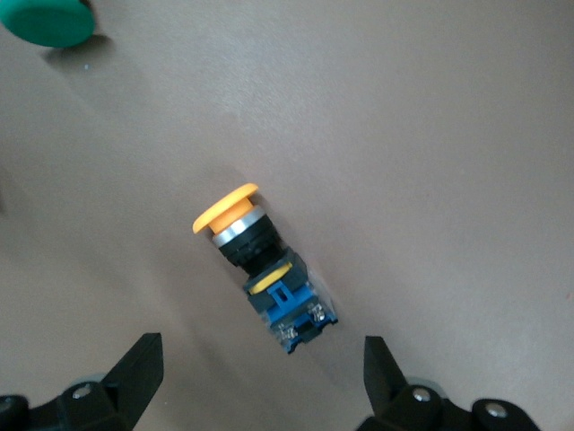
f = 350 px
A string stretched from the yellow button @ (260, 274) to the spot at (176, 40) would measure 5.2 inches.
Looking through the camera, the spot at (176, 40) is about 7.3 inches away.
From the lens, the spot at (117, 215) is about 7.6 inches away.
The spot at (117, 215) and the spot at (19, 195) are 2.2 inches apart.
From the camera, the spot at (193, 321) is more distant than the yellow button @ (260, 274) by 1.5 inches.
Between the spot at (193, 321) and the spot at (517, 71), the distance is 8.9 inches.
